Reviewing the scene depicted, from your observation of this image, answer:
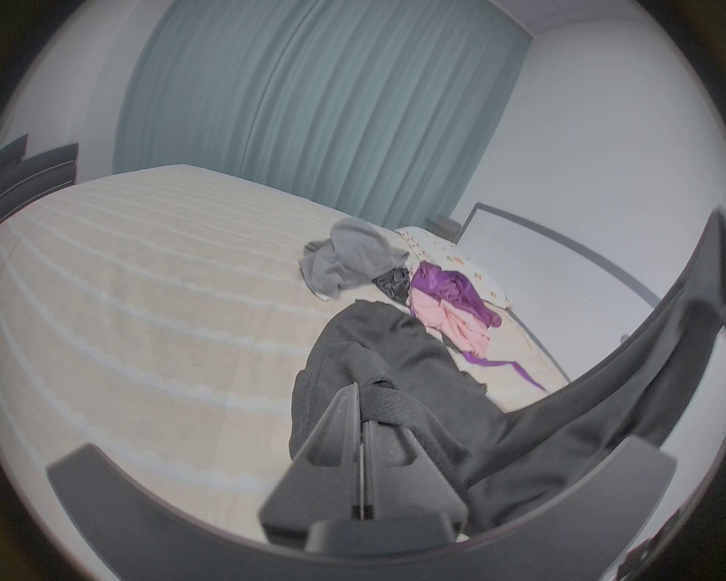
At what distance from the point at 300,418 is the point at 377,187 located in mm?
1518

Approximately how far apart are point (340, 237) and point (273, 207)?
475mm

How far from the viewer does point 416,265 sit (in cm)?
78.5

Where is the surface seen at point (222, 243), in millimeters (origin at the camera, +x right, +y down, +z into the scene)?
(-295, -99, 352)

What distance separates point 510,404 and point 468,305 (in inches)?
9.30

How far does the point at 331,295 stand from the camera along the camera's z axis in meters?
0.357

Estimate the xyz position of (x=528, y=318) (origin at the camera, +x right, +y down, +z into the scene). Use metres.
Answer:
(0.728, 0.124, 0.695)

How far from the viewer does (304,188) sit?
132.0cm

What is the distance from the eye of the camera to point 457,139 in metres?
1.205

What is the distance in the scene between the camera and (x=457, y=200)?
1.481m

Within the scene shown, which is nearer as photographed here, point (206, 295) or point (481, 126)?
point (206, 295)

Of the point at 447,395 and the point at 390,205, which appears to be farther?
the point at 390,205

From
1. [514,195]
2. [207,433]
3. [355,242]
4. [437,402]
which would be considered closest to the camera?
[207,433]

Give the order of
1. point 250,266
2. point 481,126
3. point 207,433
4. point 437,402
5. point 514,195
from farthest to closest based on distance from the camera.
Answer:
point 481,126
point 514,195
point 250,266
point 437,402
point 207,433

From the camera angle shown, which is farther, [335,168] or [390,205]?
[390,205]

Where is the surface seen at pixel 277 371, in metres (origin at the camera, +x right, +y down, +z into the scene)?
(-0.098, 0.093, 0.204)

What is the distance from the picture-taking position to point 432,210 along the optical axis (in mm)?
1559

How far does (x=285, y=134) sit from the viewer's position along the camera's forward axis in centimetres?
109.3

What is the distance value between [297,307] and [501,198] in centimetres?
137.4

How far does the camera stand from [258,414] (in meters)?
0.156

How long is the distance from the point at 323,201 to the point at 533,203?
1376 millimetres

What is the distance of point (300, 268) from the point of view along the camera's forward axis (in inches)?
15.78

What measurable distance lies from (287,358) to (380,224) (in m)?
1.472
